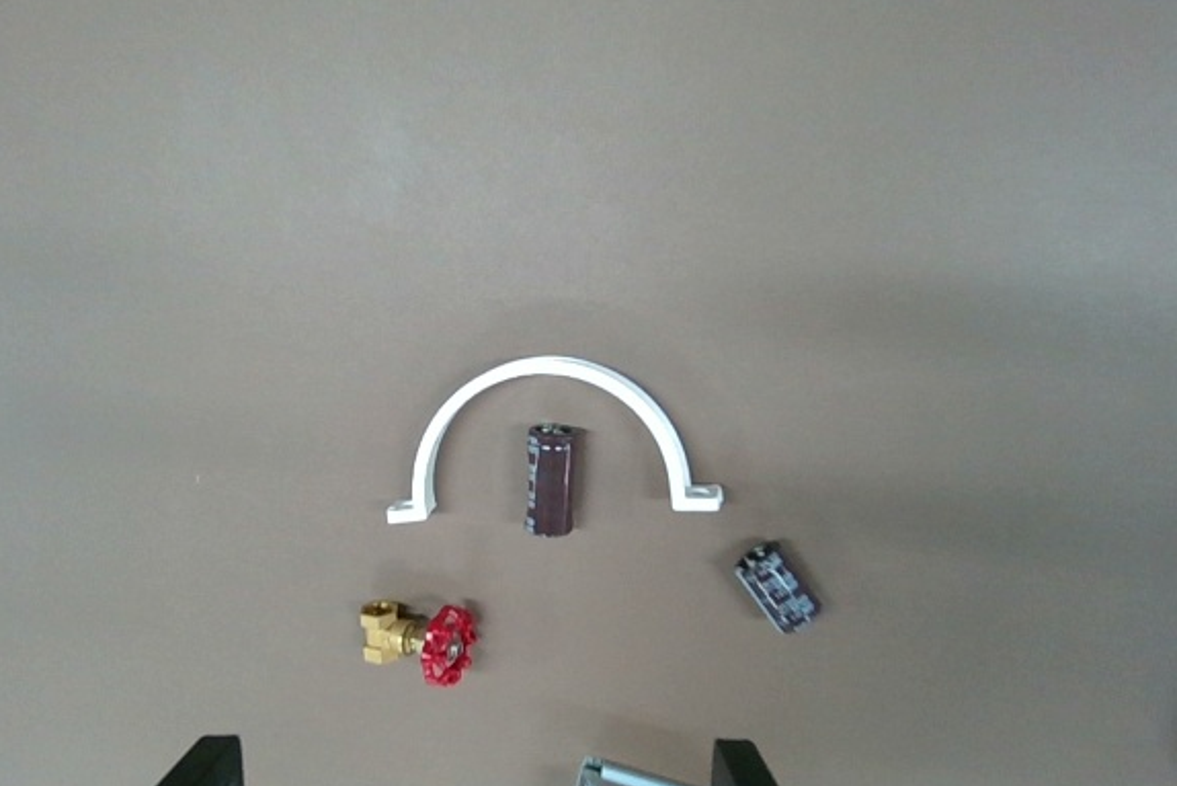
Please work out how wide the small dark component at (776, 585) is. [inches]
Just about 1 in.
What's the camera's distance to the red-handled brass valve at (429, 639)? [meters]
It's roughly 0.48 m from the lens.
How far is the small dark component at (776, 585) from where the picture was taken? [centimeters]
The small dark component at (776, 585) sits about 45 cm away.
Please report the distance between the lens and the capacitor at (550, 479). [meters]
Estimated at 0.46 m.
